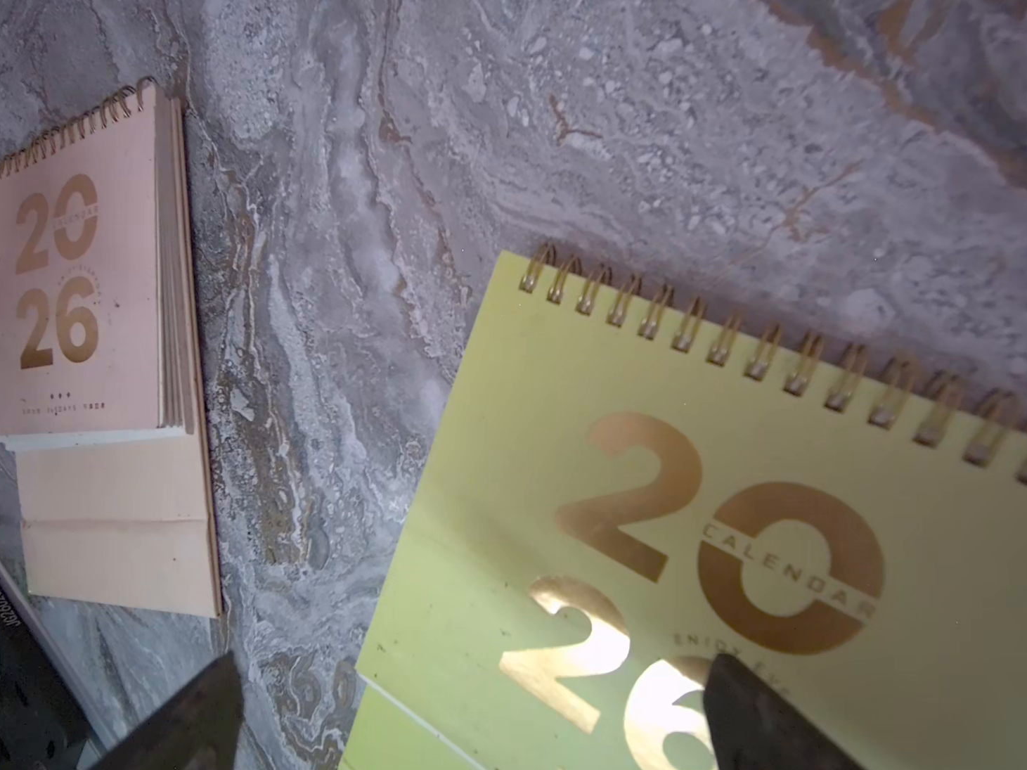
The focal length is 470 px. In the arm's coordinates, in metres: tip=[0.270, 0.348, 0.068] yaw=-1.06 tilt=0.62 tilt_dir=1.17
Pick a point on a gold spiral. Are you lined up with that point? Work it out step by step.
Gold spiral: pixel (979, 452)
Going straight down, the gripper lands at: (528, 609)
Offset right in the picture ≈ 0.095 m
Offset up in the picture ≈ 0.044 m
Picture right, in the arm's axes = (cos(yaw), sin(yaw)) = (cos(-1.06), sin(-1.06)) = (0.489, -0.872)
Picture up, in the arm's axes = (-sin(yaw), cos(yaw)) = (0.872, 0.489)
Move = offset right × picture right + offset up × picture up = 0.095 × (0.489, -0.872) + 0.044 × (0.872, 0.489) = (0.085, -0.061) m
Goal = tip + move = (0.270, 0.348) + (0.085, -0.061) = (0.355, 0.287) m
Length of the move = √(0.085² + (-0.061)²) = 0.105 m
Lined up (within 0.02 m)? 0.105 ≥ 0.02, so no
